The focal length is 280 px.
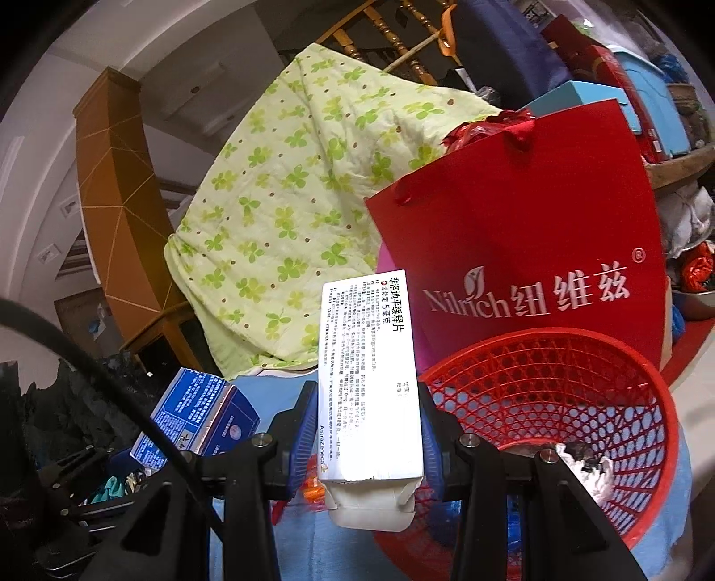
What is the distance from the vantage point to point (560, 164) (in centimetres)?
14.6

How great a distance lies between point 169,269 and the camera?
1097 millimetres

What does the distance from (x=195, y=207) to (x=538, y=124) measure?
1.39m

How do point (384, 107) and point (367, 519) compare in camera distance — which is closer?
point (367, 519)

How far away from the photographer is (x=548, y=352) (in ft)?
0.73

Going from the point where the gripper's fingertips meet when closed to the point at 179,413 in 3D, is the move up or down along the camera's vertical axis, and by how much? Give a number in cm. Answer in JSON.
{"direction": "down", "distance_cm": 3.4}

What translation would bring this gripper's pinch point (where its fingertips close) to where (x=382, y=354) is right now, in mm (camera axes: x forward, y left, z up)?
(-16, -7, 20)

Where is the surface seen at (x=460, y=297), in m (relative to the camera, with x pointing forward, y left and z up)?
(0.294, -0.109, 0.019)

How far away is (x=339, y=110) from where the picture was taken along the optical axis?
2.538ft

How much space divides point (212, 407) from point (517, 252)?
0.27 meters

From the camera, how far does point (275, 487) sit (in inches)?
2.45

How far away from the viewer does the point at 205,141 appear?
2.53m

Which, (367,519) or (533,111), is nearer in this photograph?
(367,519)

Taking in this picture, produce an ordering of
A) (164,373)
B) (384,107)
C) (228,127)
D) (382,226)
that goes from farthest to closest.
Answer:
(228,127), (164,373), (384,107), (382,226)

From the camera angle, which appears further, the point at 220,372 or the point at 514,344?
the point at 220,372

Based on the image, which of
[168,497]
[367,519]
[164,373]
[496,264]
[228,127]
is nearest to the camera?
[168,497]

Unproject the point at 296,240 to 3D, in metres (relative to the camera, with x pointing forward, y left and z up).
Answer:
(1.070, 0.267, 0.301)

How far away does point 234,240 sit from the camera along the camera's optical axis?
108.3 centimetres

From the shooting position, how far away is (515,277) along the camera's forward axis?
0.22 metres

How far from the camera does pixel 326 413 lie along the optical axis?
0.10 meters

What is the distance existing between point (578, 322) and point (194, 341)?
1.35 m

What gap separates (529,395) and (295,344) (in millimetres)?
842

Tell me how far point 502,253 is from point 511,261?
0.01 m

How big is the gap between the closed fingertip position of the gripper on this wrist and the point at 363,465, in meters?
0.04

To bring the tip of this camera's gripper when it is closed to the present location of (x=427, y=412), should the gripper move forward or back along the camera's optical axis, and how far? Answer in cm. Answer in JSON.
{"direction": "back", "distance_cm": 3.5}

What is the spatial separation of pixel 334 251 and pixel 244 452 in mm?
1035

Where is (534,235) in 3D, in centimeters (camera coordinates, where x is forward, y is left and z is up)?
(19.2, -14.5, 6.7)
